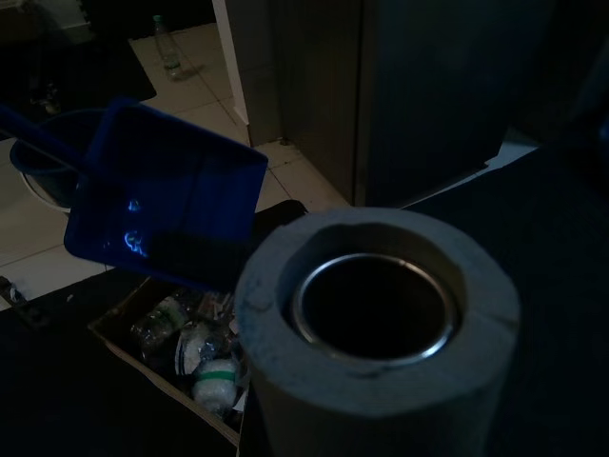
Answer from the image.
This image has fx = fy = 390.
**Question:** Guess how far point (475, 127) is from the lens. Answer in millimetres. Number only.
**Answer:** 1009

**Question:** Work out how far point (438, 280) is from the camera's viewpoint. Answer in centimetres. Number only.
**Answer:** 9.2

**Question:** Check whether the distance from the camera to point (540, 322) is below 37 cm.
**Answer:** No

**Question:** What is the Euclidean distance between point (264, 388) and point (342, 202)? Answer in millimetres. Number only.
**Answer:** 1019

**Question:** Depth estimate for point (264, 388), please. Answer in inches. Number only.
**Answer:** 2.8

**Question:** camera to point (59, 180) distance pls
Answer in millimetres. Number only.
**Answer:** 869

